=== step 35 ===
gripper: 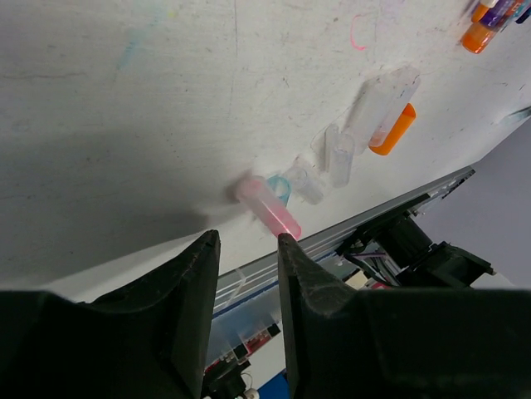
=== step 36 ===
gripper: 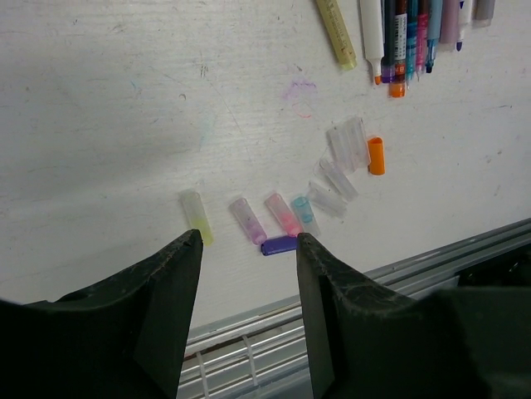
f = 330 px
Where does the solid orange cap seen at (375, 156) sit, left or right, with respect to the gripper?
Right
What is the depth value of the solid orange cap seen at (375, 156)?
10.5 inches
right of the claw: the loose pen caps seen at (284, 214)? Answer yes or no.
Yes
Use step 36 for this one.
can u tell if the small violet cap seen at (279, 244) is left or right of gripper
Right
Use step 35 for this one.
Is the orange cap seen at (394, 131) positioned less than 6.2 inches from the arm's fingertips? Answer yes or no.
Yes
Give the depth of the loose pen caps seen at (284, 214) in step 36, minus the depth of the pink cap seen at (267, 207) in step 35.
4.8 inches
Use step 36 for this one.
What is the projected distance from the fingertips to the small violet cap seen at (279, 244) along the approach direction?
2.4 inches
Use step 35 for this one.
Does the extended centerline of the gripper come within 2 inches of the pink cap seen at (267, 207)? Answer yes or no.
Yes
